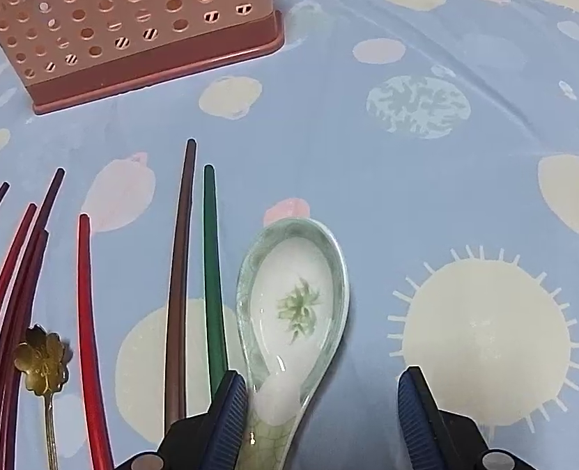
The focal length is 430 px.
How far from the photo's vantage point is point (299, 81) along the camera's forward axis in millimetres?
226

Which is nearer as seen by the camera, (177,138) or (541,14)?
(177,138)

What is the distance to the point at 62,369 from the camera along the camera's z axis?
147 millimetres

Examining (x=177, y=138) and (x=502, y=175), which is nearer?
(x=502, y=175)

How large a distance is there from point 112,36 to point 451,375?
252 millimetres

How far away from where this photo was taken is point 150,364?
0.146 meters

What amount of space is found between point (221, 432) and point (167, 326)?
71mm

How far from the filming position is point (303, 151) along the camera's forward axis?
7.60 inches

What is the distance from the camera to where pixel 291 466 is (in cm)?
11.9

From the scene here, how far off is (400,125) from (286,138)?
0.177 feet

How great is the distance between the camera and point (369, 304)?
0.146 meters

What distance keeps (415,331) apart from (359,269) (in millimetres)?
31

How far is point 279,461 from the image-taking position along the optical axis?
0.369 feet

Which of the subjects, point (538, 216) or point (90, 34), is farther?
point (90, 34)

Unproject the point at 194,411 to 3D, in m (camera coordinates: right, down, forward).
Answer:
(-0.033, 0.058, 0.134)

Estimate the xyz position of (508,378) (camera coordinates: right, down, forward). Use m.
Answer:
(0.071, 0.046, 0.122)

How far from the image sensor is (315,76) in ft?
0.743
